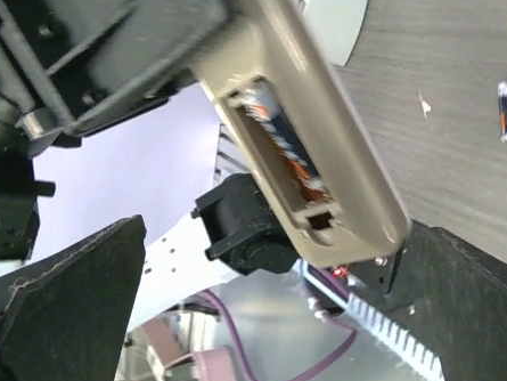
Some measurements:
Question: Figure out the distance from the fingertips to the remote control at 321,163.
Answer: About 3.2 centimeters.

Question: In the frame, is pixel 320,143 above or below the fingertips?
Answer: Above.

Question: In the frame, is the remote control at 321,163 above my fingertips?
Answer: Yes.

